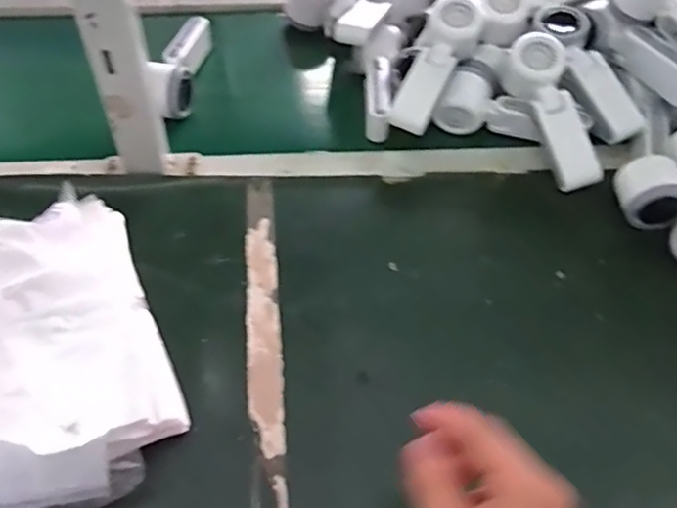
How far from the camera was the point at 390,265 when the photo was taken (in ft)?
1.822

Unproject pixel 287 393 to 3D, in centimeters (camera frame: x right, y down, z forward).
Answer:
(-4.2, 11.3, 47.3)

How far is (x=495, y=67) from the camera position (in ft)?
2.254

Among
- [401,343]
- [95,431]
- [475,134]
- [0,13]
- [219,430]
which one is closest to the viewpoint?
[95,431]

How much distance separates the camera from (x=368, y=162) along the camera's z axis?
2.111 ft

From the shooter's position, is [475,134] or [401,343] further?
[475,134]

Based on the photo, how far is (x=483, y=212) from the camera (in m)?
0.594

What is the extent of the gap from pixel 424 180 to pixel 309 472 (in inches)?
12.69

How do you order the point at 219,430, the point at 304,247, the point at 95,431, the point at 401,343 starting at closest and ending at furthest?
the point at 95,431
the point at 219,430
the point at 401,343
the point at 304,247

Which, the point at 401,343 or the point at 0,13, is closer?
the point at 401,343

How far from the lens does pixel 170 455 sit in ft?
1.449

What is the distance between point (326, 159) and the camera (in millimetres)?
639

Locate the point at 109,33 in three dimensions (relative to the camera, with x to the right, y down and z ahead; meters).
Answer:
(-0.189, -0.181, 0.478)

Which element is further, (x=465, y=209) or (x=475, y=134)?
(x=475, y=134)

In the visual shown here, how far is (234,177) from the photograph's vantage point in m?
0.605

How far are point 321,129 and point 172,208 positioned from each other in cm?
25.6

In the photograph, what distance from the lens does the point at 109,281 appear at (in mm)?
472

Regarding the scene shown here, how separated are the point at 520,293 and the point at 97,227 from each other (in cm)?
38.4

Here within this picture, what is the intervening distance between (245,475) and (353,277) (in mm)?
198

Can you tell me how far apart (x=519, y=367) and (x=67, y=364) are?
1.212ft

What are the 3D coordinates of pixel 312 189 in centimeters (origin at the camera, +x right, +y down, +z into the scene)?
(-2.7, -6.7, 61.0)

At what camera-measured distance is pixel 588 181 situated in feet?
2.029

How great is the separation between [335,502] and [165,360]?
167 mm
